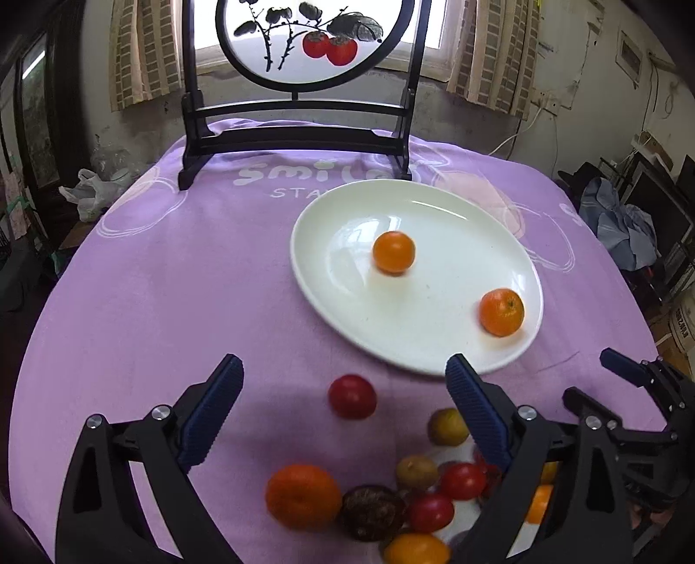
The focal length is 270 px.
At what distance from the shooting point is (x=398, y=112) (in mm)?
330

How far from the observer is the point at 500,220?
33.6cm

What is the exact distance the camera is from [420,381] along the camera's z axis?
0.189 meters

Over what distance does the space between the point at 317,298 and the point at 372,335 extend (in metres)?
0.051

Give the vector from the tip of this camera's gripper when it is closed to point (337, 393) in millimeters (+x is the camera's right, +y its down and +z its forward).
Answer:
(-3, 33, 28)

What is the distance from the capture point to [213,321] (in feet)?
0.669

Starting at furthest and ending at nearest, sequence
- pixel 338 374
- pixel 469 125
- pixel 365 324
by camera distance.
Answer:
pixel 469 125 → pixel 365 324 → pixel 338 374

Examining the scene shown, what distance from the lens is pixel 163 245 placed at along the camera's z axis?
25.1 cm

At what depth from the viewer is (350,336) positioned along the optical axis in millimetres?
170

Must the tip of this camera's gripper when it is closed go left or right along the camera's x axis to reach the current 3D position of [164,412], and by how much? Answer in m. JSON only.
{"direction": "left", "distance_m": 0.057}

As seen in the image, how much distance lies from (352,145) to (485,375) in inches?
14.38

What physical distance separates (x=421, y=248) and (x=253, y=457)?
250 millimetres

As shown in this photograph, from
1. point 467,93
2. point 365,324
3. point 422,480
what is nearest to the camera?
point 422,480

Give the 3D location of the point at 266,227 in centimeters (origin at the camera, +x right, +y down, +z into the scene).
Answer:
(-8.5, -6.5, 28.2)

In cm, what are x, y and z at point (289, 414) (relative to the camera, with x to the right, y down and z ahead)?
(-3.7, 8.8, 16.6)

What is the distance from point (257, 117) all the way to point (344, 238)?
2.956 ft

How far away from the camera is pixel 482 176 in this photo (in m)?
0.407

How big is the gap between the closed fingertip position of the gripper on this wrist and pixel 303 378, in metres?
0.069

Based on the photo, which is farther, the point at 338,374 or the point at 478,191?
the point at 478,191

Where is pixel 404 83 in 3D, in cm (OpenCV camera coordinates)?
(22.4, -74.5, 75.5)

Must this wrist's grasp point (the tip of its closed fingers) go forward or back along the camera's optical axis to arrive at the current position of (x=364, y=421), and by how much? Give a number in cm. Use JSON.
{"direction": "forward", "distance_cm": 3.7}

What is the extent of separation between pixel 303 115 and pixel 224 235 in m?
0.840

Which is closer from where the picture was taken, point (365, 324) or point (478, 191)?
point (365, 324)

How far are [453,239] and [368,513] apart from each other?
0.940ft

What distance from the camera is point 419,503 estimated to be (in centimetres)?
11.6

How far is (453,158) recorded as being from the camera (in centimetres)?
44.4

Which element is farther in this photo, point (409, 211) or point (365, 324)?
point (409, 211)
